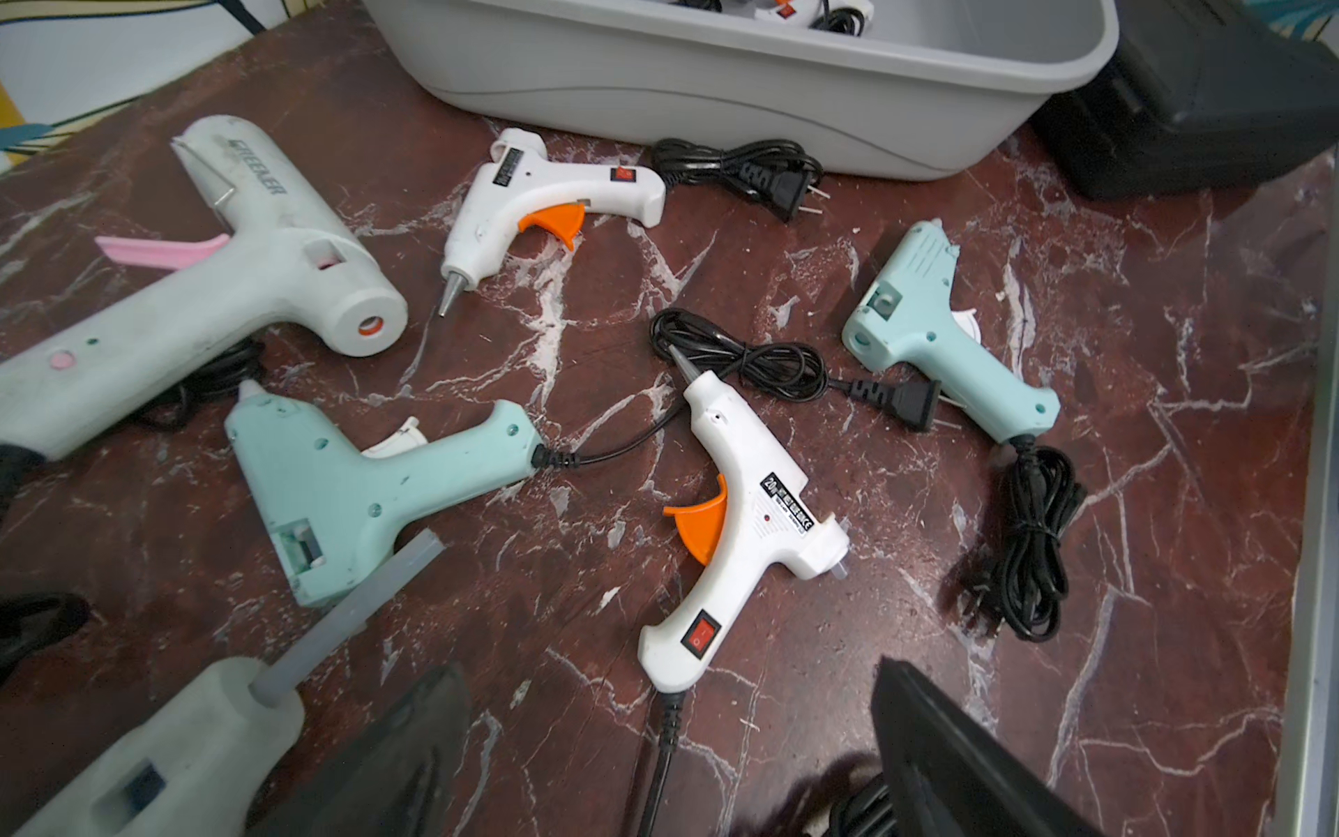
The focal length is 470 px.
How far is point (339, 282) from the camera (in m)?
0.215
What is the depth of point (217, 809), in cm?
15.2
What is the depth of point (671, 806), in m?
0.190
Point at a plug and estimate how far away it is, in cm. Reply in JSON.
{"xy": [909, 399], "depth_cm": 25.4}
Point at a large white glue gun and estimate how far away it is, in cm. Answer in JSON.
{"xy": [290, 271], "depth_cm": 21.4}
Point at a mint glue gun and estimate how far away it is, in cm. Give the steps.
Position in the image: (904, 326)
Opposite edges: (883, 268), (998, 442)
Apparent size = √((998 − 883)² + (442 − 268)²) = 209 px
Physical size ≈ 11.0 cm
Depth = focal length × physical size / apparent size = 470 × 11.0 / 209 = 24.7 cm
